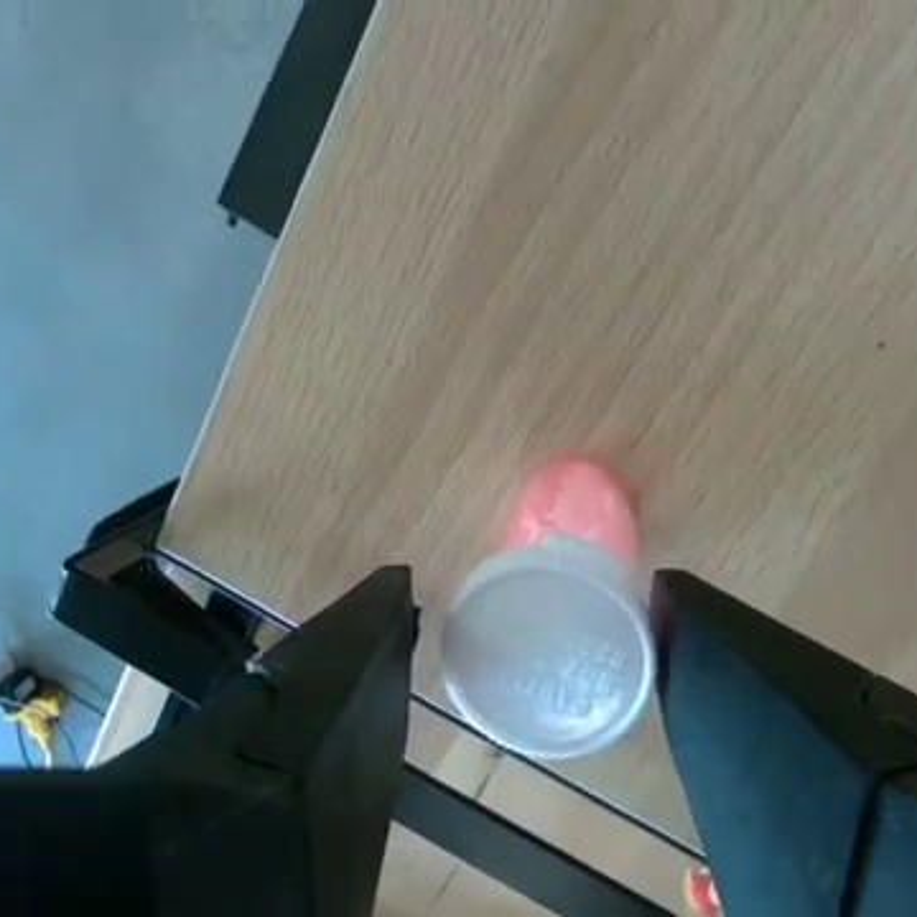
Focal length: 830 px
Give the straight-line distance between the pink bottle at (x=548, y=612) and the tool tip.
0.7 cm.
